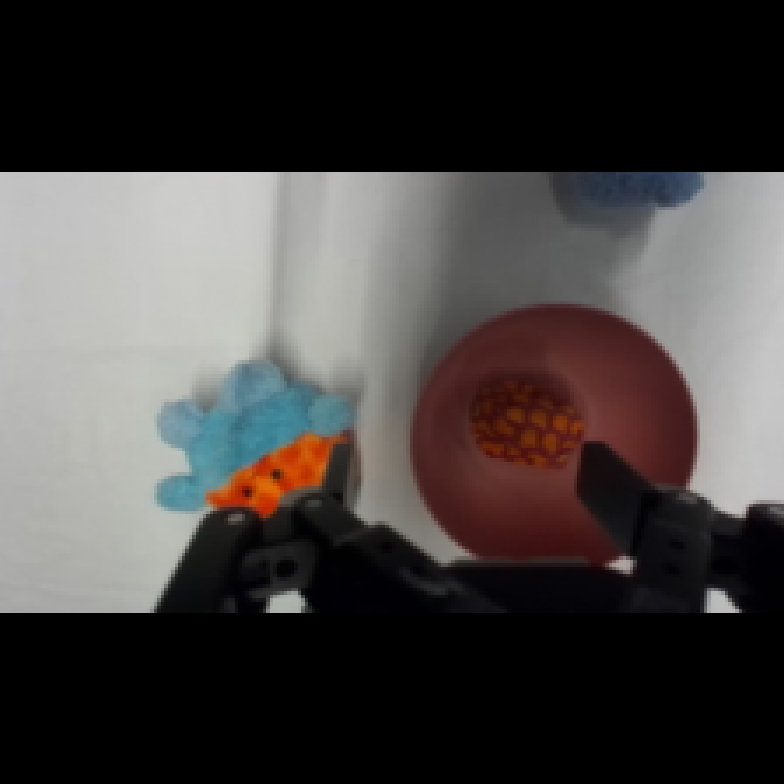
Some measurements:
Question: The red ball at (523, 421): how wide? (in cm) Roughly is fine.
Answer: 8 cm

Question: Estimate the distance between the camera and the pink bowl at (656, 376). (in cm) Roughly is fine.
Answer: 27 cm

